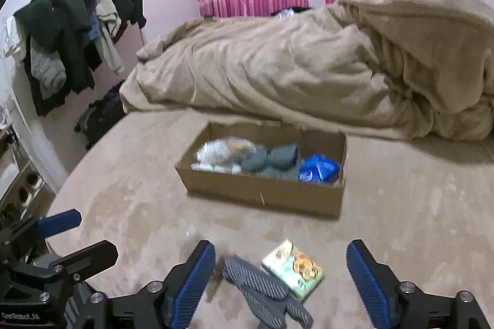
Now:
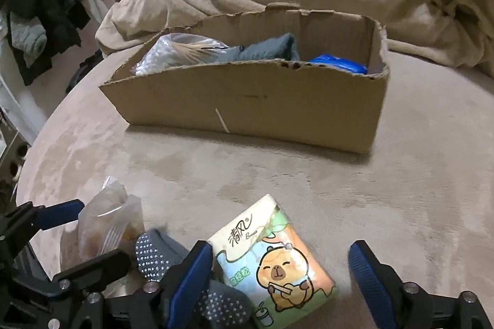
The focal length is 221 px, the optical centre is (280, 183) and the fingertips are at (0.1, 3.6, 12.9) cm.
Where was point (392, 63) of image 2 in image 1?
[360, 149]
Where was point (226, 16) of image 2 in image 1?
[255, 124]
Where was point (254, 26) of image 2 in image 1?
[273, 132]
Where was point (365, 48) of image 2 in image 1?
[340, 149]
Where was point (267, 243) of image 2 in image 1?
[294, 256]
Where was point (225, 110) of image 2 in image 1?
[265, 195]
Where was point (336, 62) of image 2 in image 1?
[322, 162]
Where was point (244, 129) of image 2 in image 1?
[274, 204]
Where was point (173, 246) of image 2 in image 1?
[246, 263]
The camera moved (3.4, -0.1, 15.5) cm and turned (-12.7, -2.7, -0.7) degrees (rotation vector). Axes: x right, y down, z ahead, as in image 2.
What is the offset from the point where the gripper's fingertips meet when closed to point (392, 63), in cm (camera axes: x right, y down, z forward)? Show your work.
In image 1: (360, 149)
Lens distortion: too large to triangulate
Depth ≈ 23.1 cm
Right of the camera ≈ 14.7 cm
Down from the camera ≈ -15.8 cm
Offset = (right, down, depth) − fingertips = (14.7, -15.8, 23.1) − (0.1, 3.6, 12.9) = (14.6, -19.4, 10.2) cm
Between the fingers? no
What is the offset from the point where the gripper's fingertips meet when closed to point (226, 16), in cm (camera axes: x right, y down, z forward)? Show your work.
In image 1: (255, 124)
Lens distortion: too large to triangulate
Depth ≈ 18.5 cm
Right of the camera ≈ -5.9 cm
Down from the camera ≈ -18.3 cm
Offset = (right, down, depth) − fingertips = (-5.9, -18.3, 18.5) − (0.1, 3.6, 12.9) = (-6.0, -21.9, 5.6) cm
Between the fingers? no
